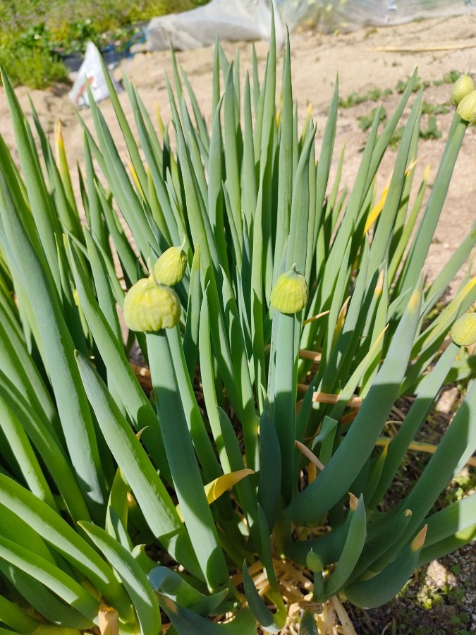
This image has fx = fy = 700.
does the camera sit more than 1 metre from the round flower bud at (151,306)
Format: JSON
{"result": false}
The tubular green stem at (185,462) — depth, in m? Format: JSON
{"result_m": 0.597}
Find the distance between the spot at (441,521) and the camera. In m, please. Format: JSON
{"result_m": 0.635}
Distance of the tubular green stem at (185,462) relative to the round flower bud at (151,306), in m? Format: JSON
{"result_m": 0.145}
Find the depth of the spot at (448,454). In m, please. Format: JSON
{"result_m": 0.624}
Quick one: depth of the spot at (332,473), in m? Format: JSON
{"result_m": 0.635}
